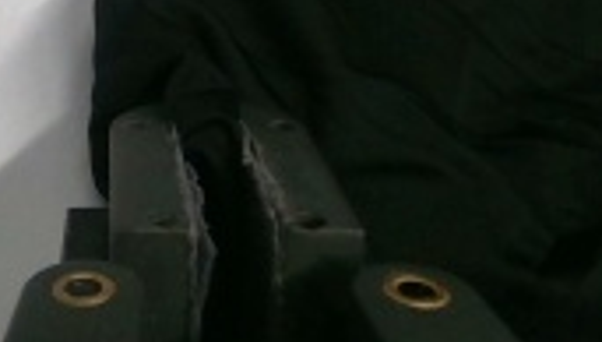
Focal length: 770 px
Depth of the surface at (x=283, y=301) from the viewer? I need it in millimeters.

It's 80 millimeters away.

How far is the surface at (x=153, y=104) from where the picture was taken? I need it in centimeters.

Roughly 10.5 centimeters.

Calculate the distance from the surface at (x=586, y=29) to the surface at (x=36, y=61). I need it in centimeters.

Close to 13.8 centimeters.

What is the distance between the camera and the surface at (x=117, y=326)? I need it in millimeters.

65 millimeters or so.

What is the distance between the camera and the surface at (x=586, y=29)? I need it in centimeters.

20.0 centimeters or so.

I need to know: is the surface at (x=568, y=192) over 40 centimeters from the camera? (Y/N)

N

